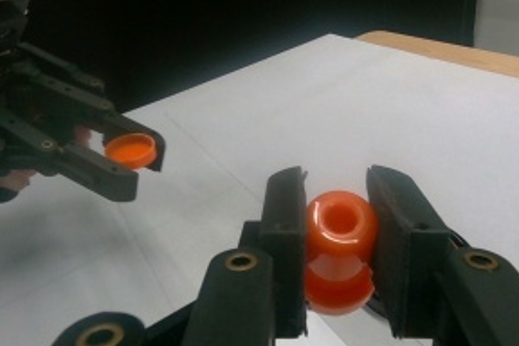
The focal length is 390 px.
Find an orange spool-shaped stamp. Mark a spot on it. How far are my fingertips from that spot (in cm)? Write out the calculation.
Where the fingertips would meet: at (333, 200), depth ≈ 11.2 cm
Orange spool-shaped stamp: at (341, 215), depth ≈ 9.5 cm
Forward = object depth - fingertip depth = 9.5 - 11.2 = -1.7 cm
Right of the fingertips ≈ 0.1 cm
Down from the fingertips ≈ 0.3 cm
Distance = sqrt(forward^2 + right^2 + down^2) = sqrt((-1.7)^2 + 0.1^2 + 0.3^2) = 1.7 cm
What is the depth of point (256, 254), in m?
0.072
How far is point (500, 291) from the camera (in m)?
0.062
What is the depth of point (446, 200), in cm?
27.5
